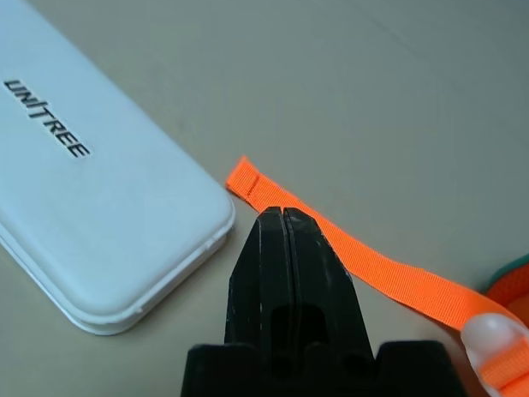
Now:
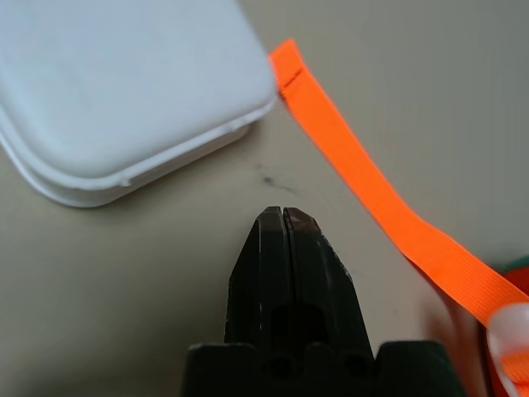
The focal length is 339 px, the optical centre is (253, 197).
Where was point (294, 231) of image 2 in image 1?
on the gripper
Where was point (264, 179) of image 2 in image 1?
hidden
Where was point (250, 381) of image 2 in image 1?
on the gripper
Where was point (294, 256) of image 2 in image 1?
on the gripper
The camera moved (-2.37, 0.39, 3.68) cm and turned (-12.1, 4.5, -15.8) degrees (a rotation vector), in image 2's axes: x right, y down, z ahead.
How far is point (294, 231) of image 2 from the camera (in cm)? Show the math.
Same point in image 1: it moves with the camera, so can't triangulate
Depth ≈ 9.6 cm
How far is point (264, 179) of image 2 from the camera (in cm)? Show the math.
Same point in image 1: hidden, so can't triangulate
Depth ≈ 14.7 cm
